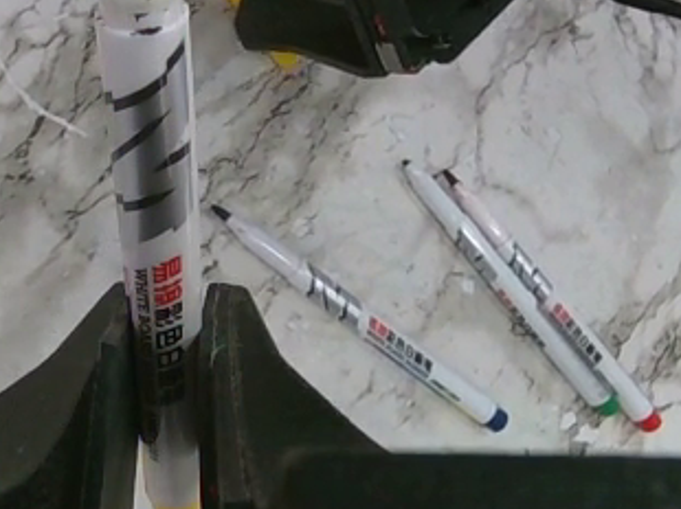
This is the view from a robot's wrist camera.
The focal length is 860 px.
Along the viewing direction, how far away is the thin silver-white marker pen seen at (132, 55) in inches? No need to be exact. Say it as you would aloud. three inches
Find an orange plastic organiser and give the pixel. not visible
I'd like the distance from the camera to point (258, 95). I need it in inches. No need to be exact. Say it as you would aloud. twelve inches
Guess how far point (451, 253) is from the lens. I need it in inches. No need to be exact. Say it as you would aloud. thirteen inches
